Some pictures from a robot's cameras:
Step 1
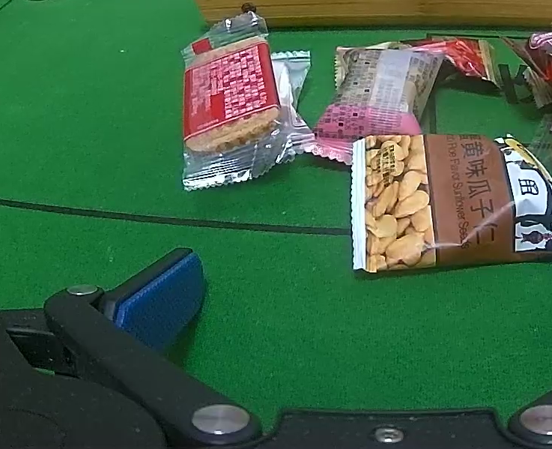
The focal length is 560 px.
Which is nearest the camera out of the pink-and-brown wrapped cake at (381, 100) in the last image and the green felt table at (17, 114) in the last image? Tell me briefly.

That would be the pink-and-brown wrapped cake.

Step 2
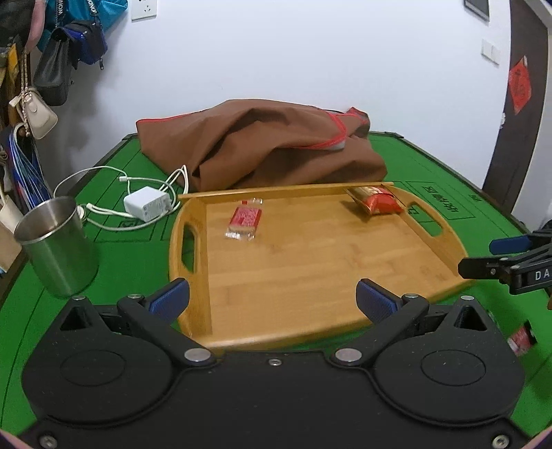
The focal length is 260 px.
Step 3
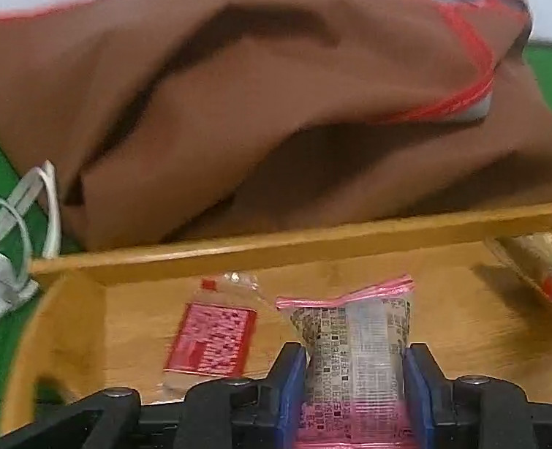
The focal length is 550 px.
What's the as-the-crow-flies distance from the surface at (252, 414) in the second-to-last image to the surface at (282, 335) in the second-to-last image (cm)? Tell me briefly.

My estimate is 16.2 cm.

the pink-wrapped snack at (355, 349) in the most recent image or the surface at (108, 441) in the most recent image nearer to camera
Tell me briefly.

I'd say the surface at (108, 441) in the most recent image.

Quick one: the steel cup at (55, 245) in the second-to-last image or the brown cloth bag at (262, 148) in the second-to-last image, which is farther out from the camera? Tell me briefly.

Probably the brown cloth bag.

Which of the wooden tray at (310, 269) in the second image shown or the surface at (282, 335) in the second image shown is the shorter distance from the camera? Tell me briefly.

The surface at (282, 335) in the second image shown, it seems.

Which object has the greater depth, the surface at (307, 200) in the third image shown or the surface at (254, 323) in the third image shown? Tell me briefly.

My answer is the surface at (307, 200) in the third image shown.

